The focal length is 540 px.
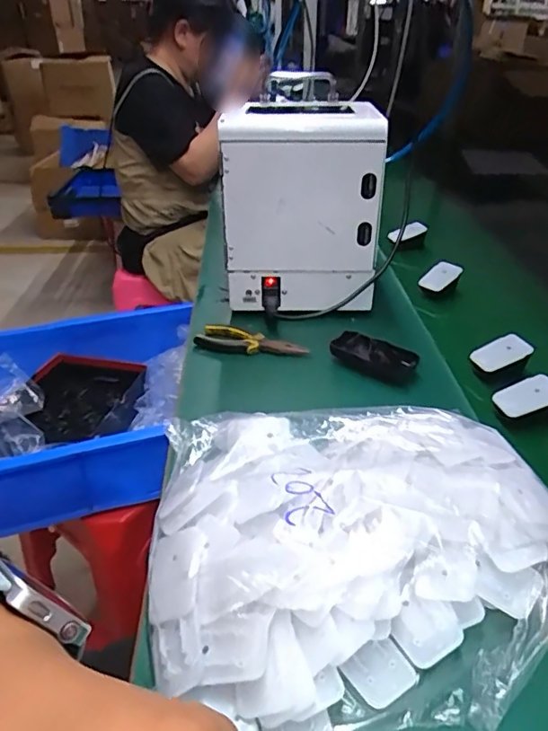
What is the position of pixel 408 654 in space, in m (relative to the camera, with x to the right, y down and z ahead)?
(0.097, 0.208, 0.390)

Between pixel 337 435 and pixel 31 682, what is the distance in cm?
37.4

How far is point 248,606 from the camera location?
384 millimetres

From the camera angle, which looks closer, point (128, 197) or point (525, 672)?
point (525, 672)

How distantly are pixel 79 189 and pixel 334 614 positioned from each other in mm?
1997

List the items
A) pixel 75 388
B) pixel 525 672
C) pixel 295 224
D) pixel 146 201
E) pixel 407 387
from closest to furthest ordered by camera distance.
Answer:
1. pixel 525 672
2. pixel 407 387
3. pixel 295 224
4. pixel 75 388
5. pixel 146 201

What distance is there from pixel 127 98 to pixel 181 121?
0.478 ft

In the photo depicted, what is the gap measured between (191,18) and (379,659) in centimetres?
149.4

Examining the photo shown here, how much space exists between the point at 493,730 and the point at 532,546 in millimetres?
129

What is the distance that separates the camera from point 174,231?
1.475 meters

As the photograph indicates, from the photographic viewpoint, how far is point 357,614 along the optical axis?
38.4 cm

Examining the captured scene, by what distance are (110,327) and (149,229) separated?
1.680 feet

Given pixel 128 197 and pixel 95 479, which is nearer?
pixel 95 479

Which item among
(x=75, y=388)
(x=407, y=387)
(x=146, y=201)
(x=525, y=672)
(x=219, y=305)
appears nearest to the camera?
(x=525, y=672)

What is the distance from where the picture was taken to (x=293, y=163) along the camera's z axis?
693 millimetres

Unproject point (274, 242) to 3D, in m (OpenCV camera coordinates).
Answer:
(0.001, -0.174, 0.761)

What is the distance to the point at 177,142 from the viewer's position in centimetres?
137.3

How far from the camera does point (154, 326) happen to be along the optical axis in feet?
3.620

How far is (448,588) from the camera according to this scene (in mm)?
411

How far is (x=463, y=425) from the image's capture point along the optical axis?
1.677ft

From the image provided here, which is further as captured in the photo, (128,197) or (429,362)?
(128,197)

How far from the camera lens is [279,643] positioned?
374 millimetres

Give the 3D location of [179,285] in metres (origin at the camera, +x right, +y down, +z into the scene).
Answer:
(-0.264, -0.224, 1.510)
